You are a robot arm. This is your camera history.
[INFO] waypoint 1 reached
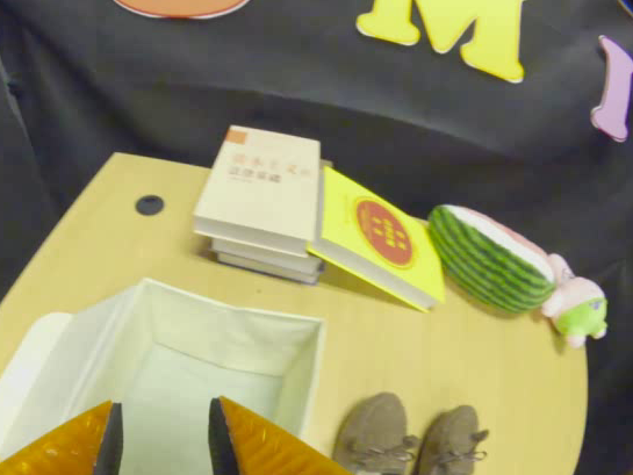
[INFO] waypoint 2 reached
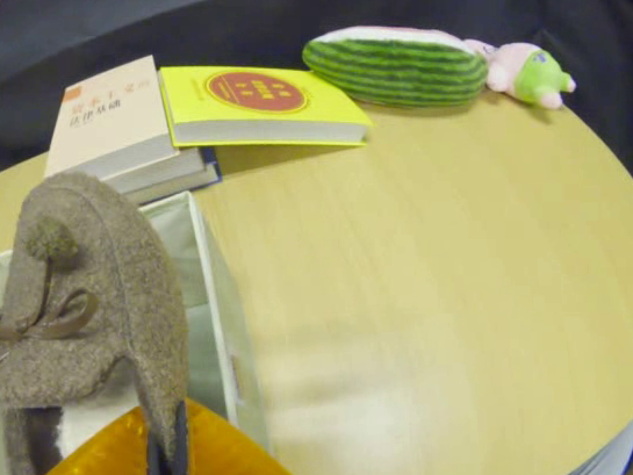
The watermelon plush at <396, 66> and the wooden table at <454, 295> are thirty-six centimetres apart.
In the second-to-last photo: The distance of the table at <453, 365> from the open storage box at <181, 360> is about forty-three centimetres.
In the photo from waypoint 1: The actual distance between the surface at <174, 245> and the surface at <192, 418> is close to thirty-two centimetres.
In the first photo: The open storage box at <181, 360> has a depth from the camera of forty-three centimetres.
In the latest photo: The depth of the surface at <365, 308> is thirty-seven centimetres.
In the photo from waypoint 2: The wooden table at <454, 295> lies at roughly thirty-eight centimetres from the camera.
